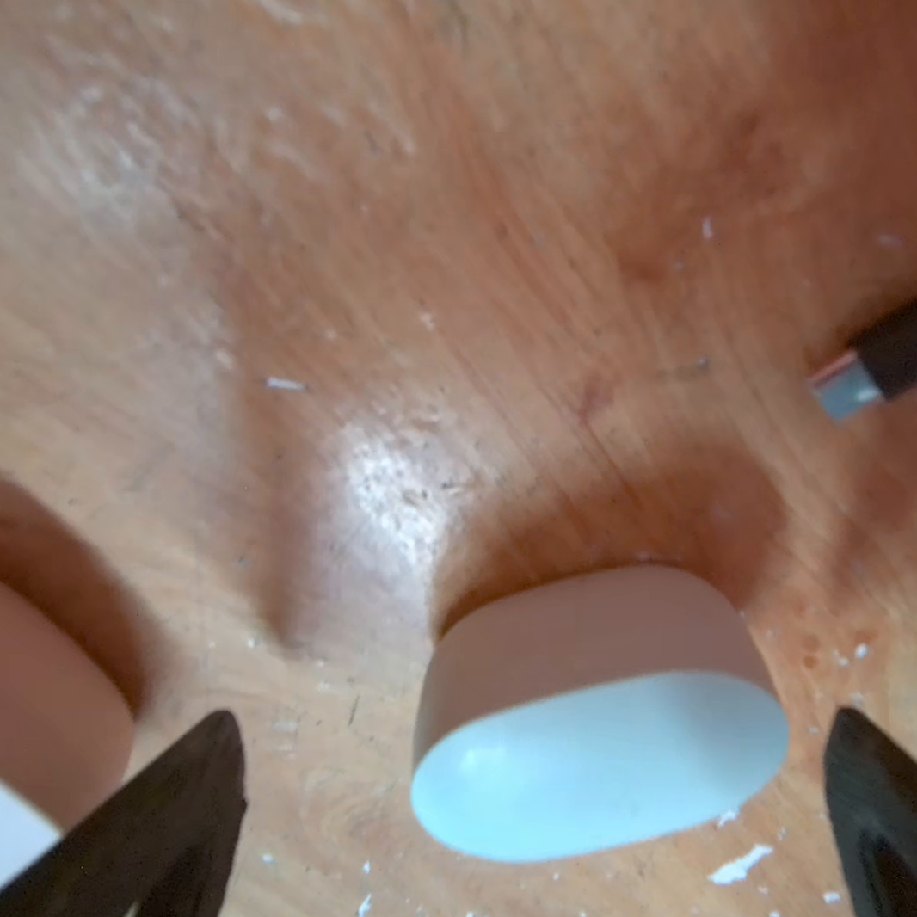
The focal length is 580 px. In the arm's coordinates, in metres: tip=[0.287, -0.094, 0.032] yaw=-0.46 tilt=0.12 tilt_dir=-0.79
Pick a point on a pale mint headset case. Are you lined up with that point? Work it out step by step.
Pale mint headset case: pixel (596, 741)
Spot straight below the gripper: (529, 738)
Offset right in the image ≈ 0.009 m
Offset up in the image ≈ 0.011 m
Image right, in the arm's axes = (cos(yaw), sin(yaw)) = (cos(-0.46), sin(-0.46)) = (0.896, -0.444)
Image up, in the arm's axes = (-sin(yaw), cos(yaw)) = (0.444, 0.896)
Move = offset right × image right + offset up × image up = 0.009 × (0.896, -0.444) + 0.011 × (0.444, 0.896) = (0.013, 0.006) m
Target = tip + move = (0.287, -0.094) + (0.013, 0.006) = (0.300, -0.088) m
Length of the move = √(0.013² + 0.006²) = 0.014 m
Lined up (within 0.02 m)? 0.014 < 0.02, so yes
